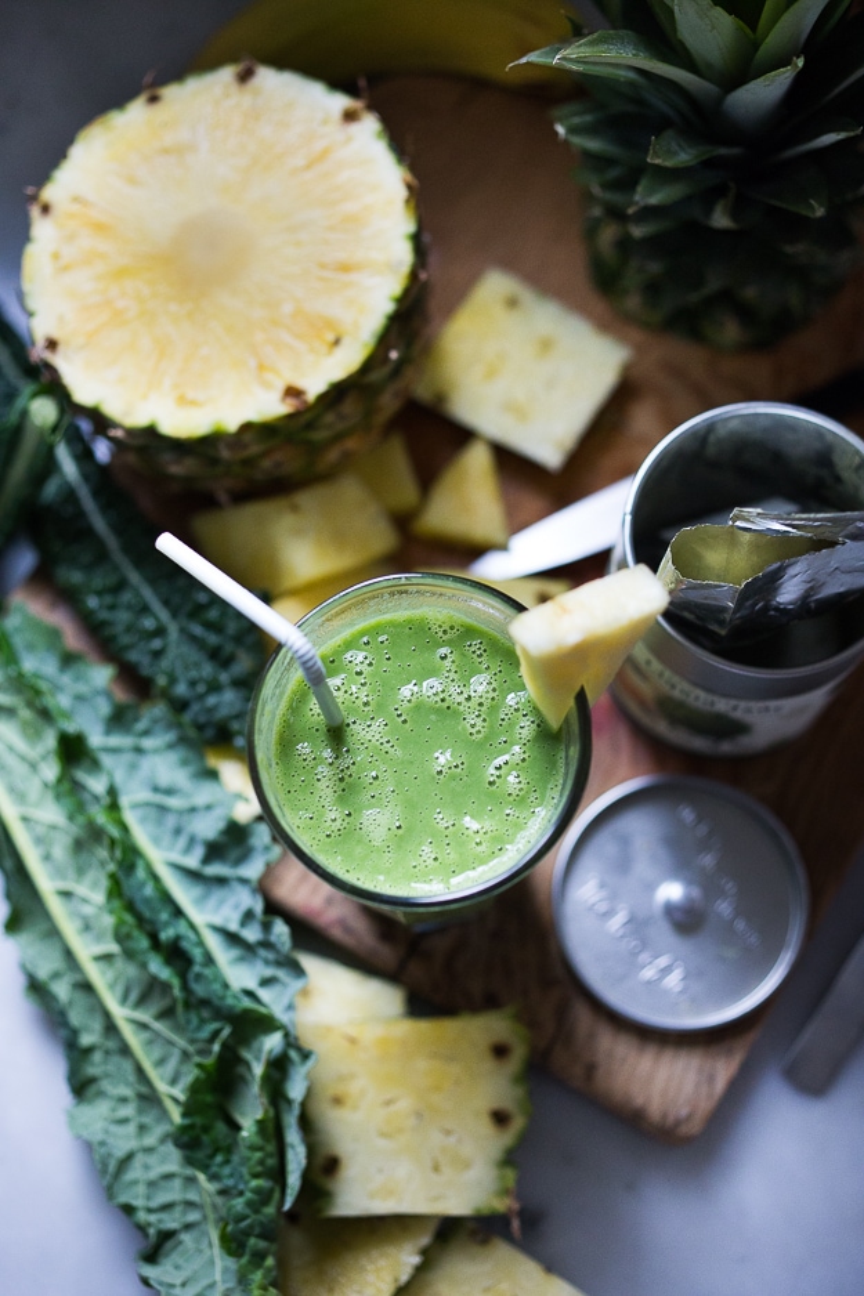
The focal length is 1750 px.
What's the z-distance of the glass of green smoothie from the camera?
(A) 90 cm (B) 46 cm (C) 344 cm (D) 176 cm
Answer: (B)
40 cm — is the cubed pineapple piece located at (415, 1112) closer than that to the camera?
(A) Yes (B) No
Answer: (B)
If I'm looking through this camera, how far away is the knife located at (560, 536)?
(A) 27 cm (B) 53 cm
Answer: (B)
Tell me the distance from the viewpoint to the straw in glass located at (259, 619).
(A) 21 cm (B) 44 cm
Answer: (B)
Point (602, 492) — depth?
(A) 53 cm (B) 561 cm (C) 256 cm (D) 117 cm
Answer: (A)
depth from camera for the pineapple slice on board located at (230, 277)
(A) 50 cm (B) 192 cm (C) 98 cm
Answer: (A)
